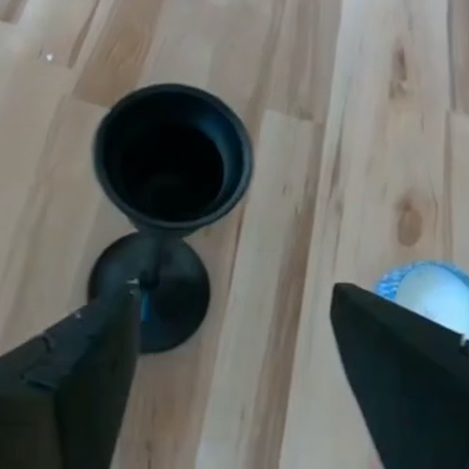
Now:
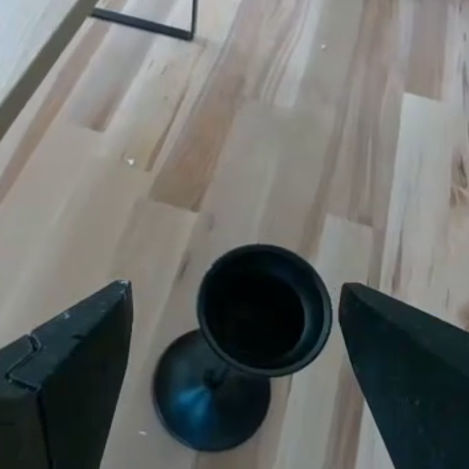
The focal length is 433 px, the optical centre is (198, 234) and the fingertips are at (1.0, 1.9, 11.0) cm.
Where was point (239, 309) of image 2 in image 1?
[158, 178]
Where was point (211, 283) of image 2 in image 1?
[113, 130]
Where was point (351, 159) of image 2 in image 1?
[290, 49]
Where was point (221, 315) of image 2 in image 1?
[137, 186]
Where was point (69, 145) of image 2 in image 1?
out of view
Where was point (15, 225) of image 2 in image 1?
out of view
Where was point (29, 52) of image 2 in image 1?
out of view
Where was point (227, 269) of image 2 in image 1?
[131, 115]
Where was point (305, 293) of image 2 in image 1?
[223, 142]
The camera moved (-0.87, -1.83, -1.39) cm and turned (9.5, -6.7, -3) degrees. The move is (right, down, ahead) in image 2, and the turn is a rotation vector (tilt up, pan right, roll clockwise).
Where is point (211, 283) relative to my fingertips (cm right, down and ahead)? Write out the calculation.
In image 1: (113, 130)
Lens distortion: small
With the camera's turn undone = (113, 130) rotated by (-9.5, 6.7, 3) degrees = (170, 202)
Shift in y = 202 - 283 = -81 px
Pixels from centre = 202 - 234 = -32 px
Depth = (focal length * move down - pixels from centre * move ahead) / shift = (433 * (-1.83) - (-32) * (-1.39)) / (-81) = (-792.39 - 44.48) / (-81) = -836.87 / (-81) = 10.3 cm
Right of the camera = (x - centre x) * depth / focal length = (211 - 198) * 10.3 / 433 = 0.3 cm
Down from the camera = (y - centre y) * depth / focal length = (283 - 234) * 10.3 / 433 = 1.2 cm
From the fingertips = (right, down, depth) - fingertips = (0.3, 1.2, 10.3) - (1.0, 1.9, 11.0) = (-0.7, -0.7, -0.7) cm
Between the fingers? yes
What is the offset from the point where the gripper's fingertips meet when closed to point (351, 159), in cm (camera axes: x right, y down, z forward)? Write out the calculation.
In image 1: (290, 49)
Lens distortion: small
With the camera's turn undone = (290, 49) rotated by (-9.5, 6.7, 3) degrees = (346, 131)
Shift in y = 131 - 159 = -28 px
Pixels from centre = 131 - 234 = -103 px
Depth = (focal length * move down - pixels from centre * move ahead) / shift = (433 * (-1.83) - (-103) * (-1.39)) / (-28) = (-792.39 - 143.17) / (-28) = -935.56 / (-28) = 33.4 cm
Right of the camera = (x - centre x) * depth / focal length = (351 - 198) * 33.4 / 433 = 11.8 cm
Down from the camera = (y - centre y) * depth / focal length = (159 - 234) * 33.4 / 433 = -5.8 cm
From the fingertips = (right, down, depth) - fingertips = (11.8, -5.8, 33.4) - (1.0, 1.9, 11.0) = (10.8, -7.7, 22.4) cm
Between the fingers? no
